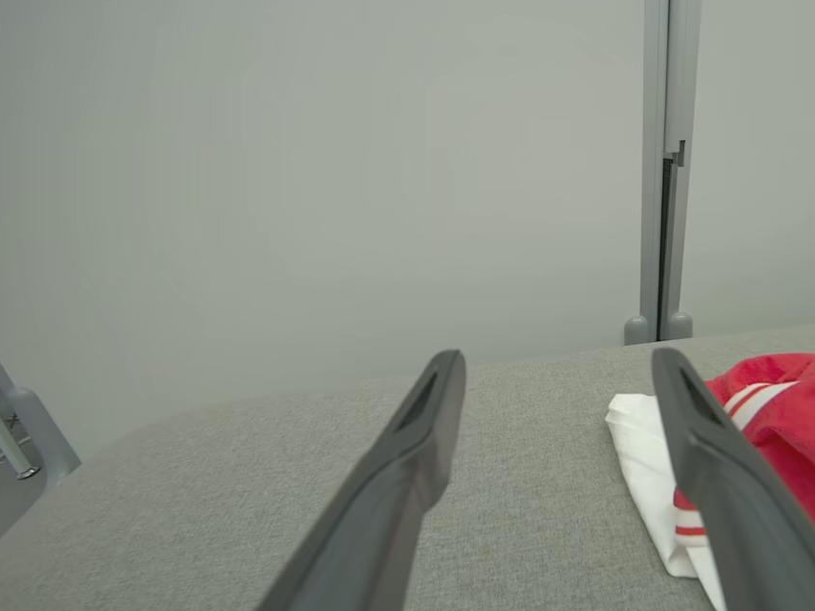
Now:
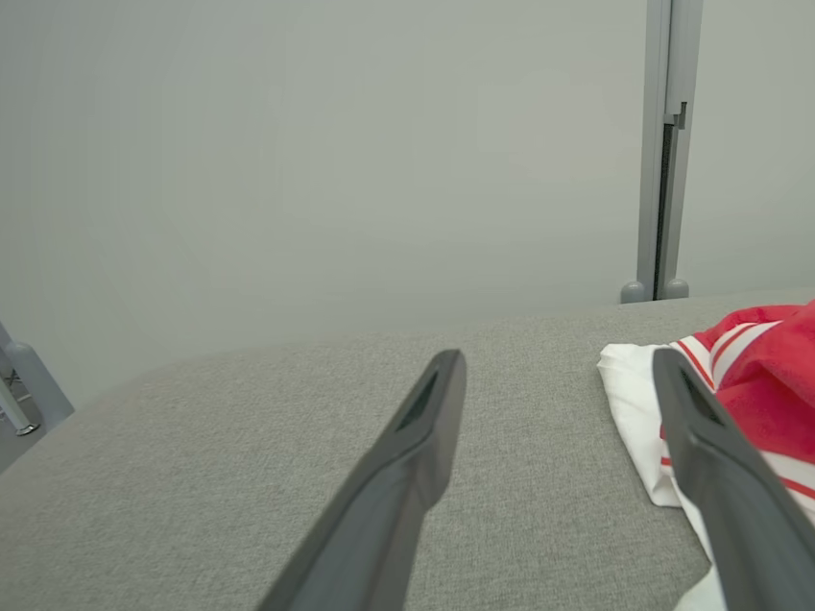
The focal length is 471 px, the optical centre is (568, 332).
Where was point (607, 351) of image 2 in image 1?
[615, 403]
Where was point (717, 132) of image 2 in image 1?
[715, 168]
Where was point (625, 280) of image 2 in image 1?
[628, 315]
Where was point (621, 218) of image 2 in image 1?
[622, 254]
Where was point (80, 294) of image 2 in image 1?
[83, 339]
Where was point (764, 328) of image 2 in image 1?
[776, 390]
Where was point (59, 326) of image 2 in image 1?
[62, 371]
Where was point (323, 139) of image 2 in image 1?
[327, 184]
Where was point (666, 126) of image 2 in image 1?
[665, 161]
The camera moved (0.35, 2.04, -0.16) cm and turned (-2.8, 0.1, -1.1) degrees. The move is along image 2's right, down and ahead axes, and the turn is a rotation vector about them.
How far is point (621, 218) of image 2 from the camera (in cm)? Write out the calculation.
Same point in image 1: (622, 254)
Lens distortion: small
With the camera's turn undone = (622, 254) rotated by (2.8, -0.1, 1.1) degrees = (623, 231)
Disparity in y = 231 − 218 = 13 px
Pixels from centre = 231 − 332 = -101 px
Depth = (focal length × move down − pixels from centre × move ahead) / disparity = (471 × 2.04 − (-101) × (-0.16)) / 13 = (960.84 − 16.16) / 13 = 944.68 / 13 = 72.7 cm
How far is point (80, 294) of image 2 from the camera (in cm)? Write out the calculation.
Same point in image 1: (83, 339)
Lens distortion: too large to triangulate
Depth ≈ 66.2 cm
